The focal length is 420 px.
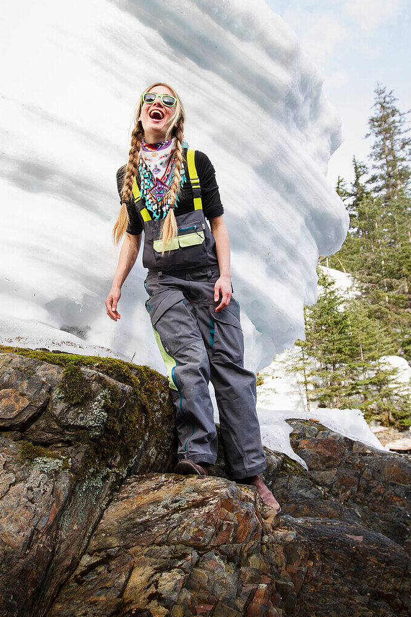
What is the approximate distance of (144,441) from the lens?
6.92 feet

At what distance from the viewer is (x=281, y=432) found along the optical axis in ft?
13.2

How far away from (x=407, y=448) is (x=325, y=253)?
640cm

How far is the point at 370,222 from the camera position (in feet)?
94.2

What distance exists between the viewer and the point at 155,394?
231 centimetres

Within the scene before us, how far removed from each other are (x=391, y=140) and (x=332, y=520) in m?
36.7

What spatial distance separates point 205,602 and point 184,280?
65.5 inches

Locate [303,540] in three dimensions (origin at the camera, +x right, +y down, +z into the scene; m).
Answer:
(0.48, 1.15, 2.05)

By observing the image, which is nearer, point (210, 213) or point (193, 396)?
point (193, 396)

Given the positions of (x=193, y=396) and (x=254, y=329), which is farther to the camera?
(x=254, y=329)

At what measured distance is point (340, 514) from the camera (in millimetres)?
2812

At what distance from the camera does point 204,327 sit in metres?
2.49

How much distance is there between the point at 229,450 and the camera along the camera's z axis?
236 centimetres

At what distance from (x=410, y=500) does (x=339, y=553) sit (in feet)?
4.87

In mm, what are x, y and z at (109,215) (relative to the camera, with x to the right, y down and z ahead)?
(-940, -906, 4046)

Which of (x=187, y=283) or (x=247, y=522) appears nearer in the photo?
(x=247, y=522)

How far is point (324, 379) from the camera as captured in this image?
15549mm

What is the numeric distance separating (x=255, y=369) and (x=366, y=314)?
11.7 m

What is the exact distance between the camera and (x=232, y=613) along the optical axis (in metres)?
1.38

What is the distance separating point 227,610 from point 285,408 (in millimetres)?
13879

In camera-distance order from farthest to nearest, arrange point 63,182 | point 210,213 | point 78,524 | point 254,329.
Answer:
point 254,329
point 63,182
point 210,213
point 78,524

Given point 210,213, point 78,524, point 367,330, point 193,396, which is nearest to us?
point 78,524

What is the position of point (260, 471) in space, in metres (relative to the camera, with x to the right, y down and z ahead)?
(0.30, 0.90, 2.30)
